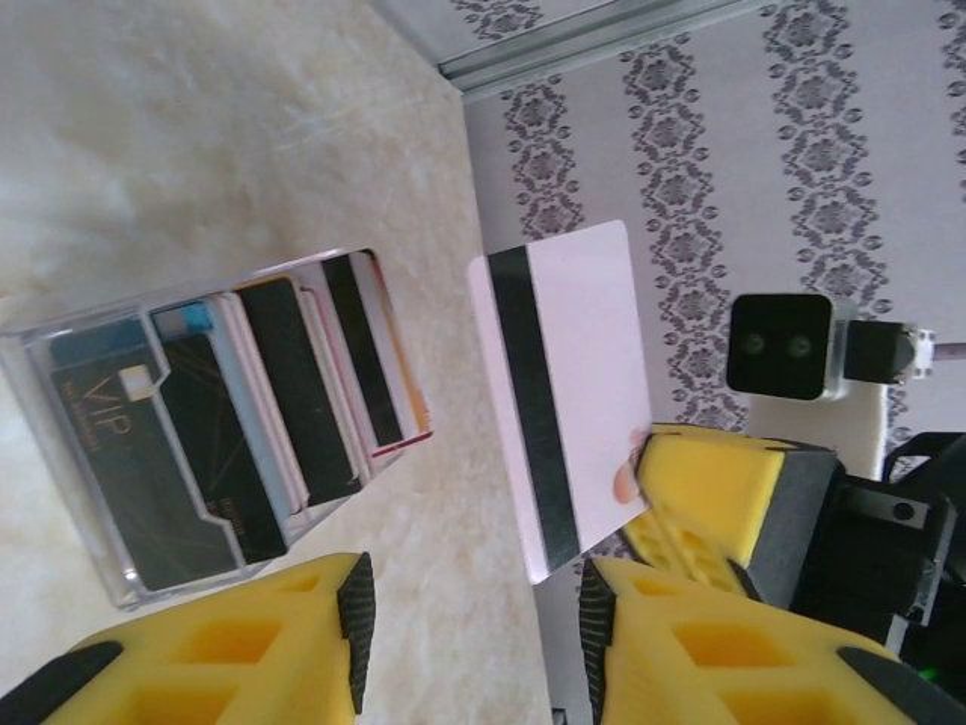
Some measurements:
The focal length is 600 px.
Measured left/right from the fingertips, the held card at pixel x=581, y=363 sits 27 millimeters to the right.
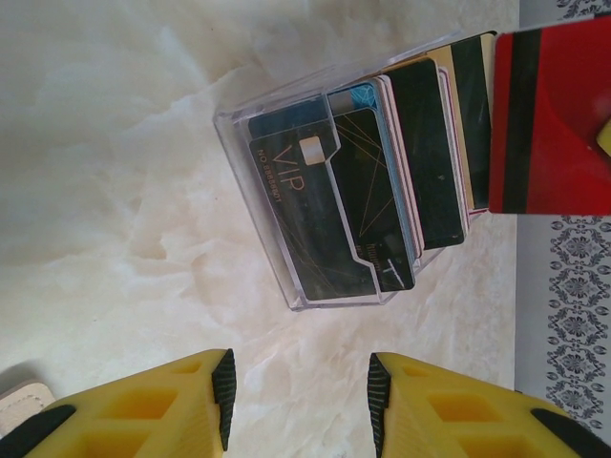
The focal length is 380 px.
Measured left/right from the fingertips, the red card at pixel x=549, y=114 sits 111 millimeters to the right.
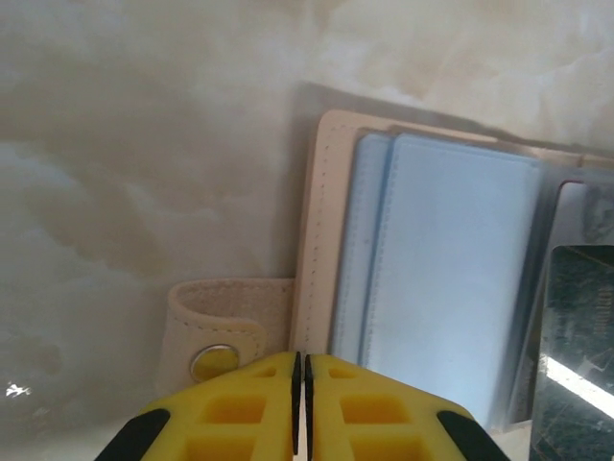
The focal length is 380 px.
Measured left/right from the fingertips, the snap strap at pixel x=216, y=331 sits 20 millimeters to the left.
